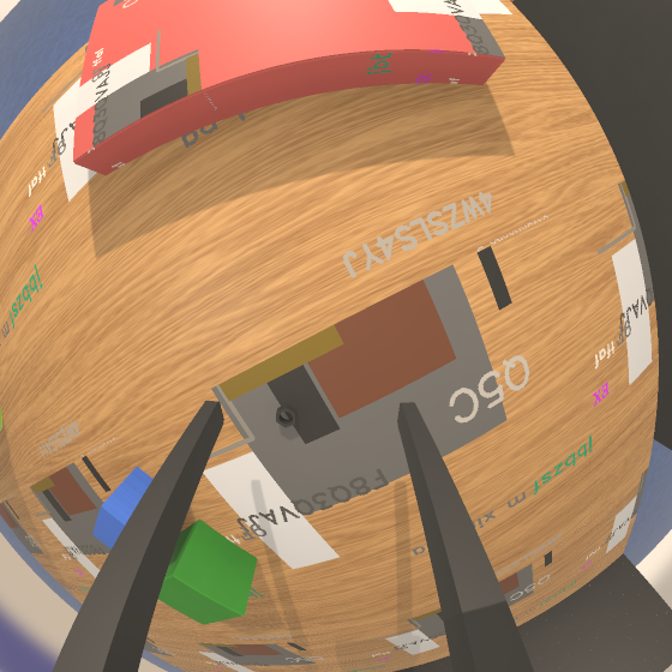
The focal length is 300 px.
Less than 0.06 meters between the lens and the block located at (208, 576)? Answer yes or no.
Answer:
no
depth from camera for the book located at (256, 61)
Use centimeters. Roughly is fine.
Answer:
8
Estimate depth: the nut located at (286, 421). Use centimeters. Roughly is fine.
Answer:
14
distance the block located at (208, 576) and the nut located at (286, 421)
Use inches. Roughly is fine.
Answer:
5
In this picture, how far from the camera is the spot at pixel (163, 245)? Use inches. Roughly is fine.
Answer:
5
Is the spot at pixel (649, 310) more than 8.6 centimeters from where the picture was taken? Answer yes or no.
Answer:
yes
